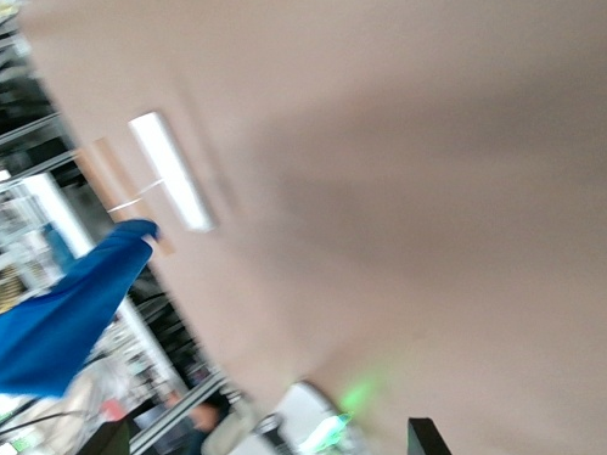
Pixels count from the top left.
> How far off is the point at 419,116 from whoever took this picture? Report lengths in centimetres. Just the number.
39.9
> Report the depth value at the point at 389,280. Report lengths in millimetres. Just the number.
552
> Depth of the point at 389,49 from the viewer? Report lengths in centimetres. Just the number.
38.5
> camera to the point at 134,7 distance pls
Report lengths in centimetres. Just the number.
64.8
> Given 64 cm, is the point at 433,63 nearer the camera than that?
Yep.
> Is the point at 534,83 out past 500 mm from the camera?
Nope.
